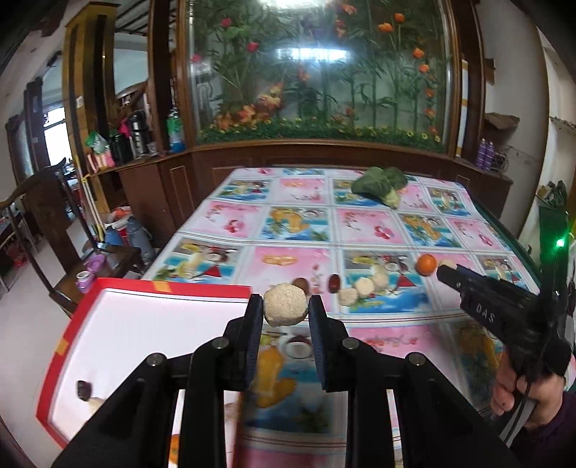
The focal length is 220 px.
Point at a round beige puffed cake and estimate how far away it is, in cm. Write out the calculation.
Position in the image: (284, 305)
Opposite edges: (283, 283), (287, 325)
Apparent span = sqrt((287 - 283)^2 + (325 - 283)^2) = 42 px
Actual span ≈ 2.3 cm
Depth = focal length * actual span / apparent span = 220 * 2.3 / 42 = 12.0 cm
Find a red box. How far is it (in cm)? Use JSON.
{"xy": [108, 299], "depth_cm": 25.2}
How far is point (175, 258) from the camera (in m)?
0.338
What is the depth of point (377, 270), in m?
0.316
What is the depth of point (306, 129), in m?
1.250
